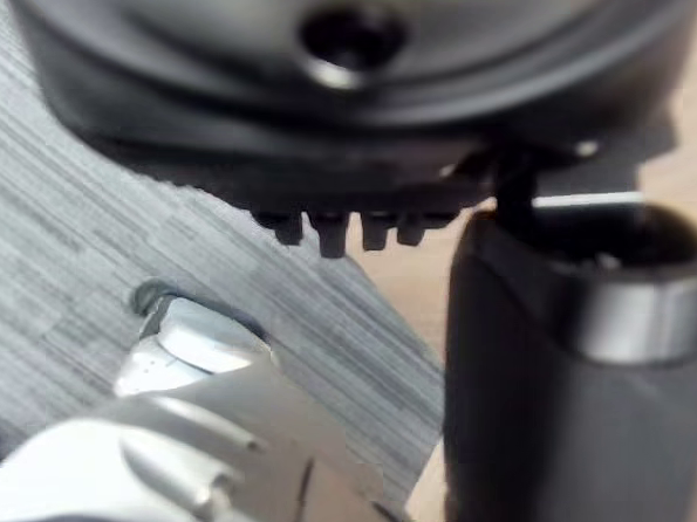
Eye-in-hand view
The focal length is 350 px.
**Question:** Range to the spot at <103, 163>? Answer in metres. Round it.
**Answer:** ~0.54 metres

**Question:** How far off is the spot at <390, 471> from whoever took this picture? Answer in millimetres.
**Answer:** ~552 millimetres

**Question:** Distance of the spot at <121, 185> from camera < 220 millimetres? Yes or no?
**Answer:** no

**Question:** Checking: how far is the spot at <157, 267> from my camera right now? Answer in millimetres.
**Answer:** ~525 millimetres

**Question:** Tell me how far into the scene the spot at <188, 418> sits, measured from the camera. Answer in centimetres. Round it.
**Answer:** ~14 centimetres

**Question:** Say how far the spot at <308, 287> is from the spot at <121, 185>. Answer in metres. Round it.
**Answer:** ~0.32 metres

